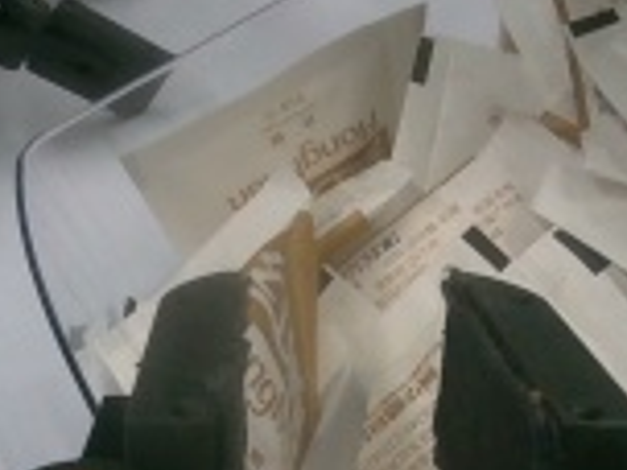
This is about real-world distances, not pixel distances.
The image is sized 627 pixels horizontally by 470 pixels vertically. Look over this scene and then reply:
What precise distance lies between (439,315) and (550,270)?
0.060 feet

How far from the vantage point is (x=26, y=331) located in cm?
21.3

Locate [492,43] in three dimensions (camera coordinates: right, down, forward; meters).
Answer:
(0.036, -0.038, 0.185)

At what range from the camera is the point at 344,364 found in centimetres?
14.6

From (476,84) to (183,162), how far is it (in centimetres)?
5.9

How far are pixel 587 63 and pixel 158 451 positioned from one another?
0.104 m

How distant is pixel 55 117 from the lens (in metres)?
0.276

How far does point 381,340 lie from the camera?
0.476 feet

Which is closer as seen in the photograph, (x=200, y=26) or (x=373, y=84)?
(x=373, y=84)

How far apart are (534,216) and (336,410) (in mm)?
45

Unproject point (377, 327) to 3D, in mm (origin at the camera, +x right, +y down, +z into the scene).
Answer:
(10, 15, 146)

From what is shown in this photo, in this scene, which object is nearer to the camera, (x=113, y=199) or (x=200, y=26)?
(x=113, y=199)

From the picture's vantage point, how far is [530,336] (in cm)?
8.7

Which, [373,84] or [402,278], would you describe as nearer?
[402,278]

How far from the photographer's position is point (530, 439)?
0.075 meters

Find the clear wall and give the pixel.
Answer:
(63, 261)

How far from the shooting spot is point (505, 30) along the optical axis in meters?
0.180

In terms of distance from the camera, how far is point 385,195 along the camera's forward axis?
15.9 centimetres
